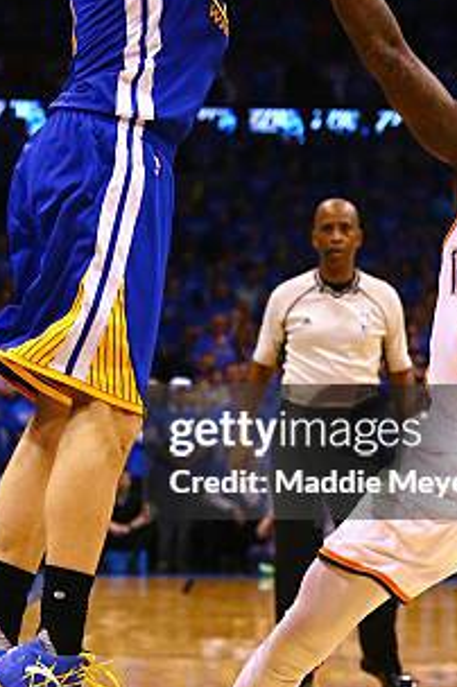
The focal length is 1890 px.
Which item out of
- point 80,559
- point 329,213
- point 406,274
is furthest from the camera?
point 406,274

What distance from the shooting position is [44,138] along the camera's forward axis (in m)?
4.65

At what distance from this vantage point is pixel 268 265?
23.1m

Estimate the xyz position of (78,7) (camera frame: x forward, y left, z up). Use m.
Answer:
(4.75, 0.38, 0.85)

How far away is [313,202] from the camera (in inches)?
993

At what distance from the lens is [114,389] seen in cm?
452

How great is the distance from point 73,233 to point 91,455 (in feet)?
1.74

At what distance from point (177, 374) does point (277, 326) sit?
31.0 ft

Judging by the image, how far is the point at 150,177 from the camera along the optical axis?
15.1 ft

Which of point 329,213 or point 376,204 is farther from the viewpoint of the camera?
point 376,204

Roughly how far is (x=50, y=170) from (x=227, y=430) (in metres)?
9.42

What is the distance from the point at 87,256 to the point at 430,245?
1979cm

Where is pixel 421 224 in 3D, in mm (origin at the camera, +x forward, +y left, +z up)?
(24691, -2540, 1557)

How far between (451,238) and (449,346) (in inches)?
12.3

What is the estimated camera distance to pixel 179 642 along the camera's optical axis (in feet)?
35.0

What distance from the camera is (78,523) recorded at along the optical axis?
451cm

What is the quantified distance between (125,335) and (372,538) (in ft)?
3.02

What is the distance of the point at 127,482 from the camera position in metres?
16.4

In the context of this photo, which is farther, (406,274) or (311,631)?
(406,274)

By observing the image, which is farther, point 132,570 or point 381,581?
point 132,570

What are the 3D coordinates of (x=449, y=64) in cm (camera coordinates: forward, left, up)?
(2782, -328, 415)

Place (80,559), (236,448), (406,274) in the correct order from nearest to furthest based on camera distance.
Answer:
(80,559) < (236,448) < (406,274)

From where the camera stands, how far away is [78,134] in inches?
181
